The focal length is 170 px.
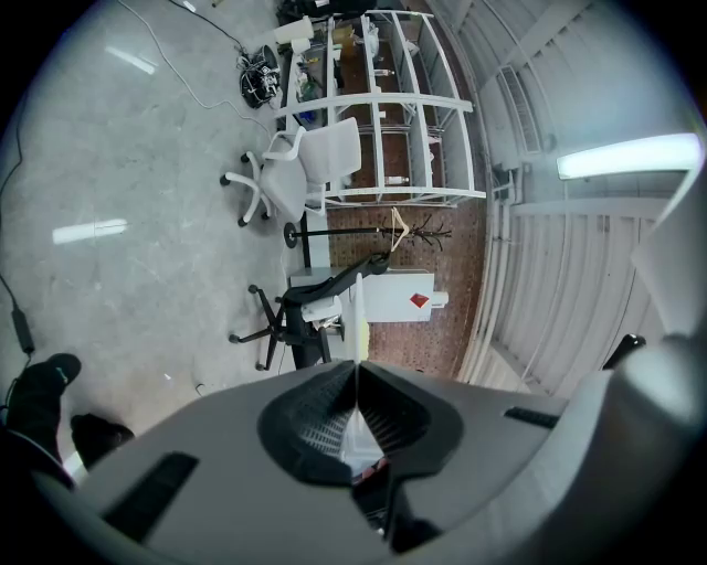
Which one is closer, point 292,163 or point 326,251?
point 292,163

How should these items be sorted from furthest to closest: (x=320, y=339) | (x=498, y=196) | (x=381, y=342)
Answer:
(x=381, y=342) > (x=498, y=196) > (x=320, y=339)

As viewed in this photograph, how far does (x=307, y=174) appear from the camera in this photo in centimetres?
109.1

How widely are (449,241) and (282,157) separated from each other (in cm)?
195.7

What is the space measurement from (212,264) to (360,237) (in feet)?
4.951

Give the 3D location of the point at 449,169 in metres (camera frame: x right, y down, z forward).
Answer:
(1.036, -1.202, 1.526)

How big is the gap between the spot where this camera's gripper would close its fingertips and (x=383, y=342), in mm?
2364

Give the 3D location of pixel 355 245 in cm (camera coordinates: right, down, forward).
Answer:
(-0.8, -37.6, 195.6)

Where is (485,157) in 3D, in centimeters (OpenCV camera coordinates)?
(162.1, -150.4, 149.8)

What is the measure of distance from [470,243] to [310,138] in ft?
6.807

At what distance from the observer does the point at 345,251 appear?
1977mm

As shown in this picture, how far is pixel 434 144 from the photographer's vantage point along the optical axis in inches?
62.27

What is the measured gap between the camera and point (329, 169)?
1061 millimetres

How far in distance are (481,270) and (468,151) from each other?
1506 mm

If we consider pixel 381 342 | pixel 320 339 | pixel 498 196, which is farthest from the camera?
pixel 381 342

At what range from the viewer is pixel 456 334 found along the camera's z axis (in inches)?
85.98

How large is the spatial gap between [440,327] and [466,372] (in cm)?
93.8

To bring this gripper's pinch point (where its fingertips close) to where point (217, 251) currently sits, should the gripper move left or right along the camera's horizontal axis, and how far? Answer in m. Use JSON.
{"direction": "left", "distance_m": 0.775}

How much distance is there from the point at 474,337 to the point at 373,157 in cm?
274.6

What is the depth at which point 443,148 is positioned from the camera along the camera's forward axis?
5.073 ft

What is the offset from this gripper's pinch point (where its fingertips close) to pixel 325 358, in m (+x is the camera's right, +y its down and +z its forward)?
(-0.170, 0.379, 0.717)

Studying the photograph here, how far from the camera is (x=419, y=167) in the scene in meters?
1.374

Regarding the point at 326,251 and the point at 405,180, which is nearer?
the point at 405,180

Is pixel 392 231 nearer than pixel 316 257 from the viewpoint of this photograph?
Yes

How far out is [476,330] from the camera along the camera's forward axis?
2.013 meters

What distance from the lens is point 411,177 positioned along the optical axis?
1685 millimetres

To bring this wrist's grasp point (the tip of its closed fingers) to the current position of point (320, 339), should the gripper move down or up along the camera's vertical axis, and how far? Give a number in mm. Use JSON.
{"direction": "down", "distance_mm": 266}
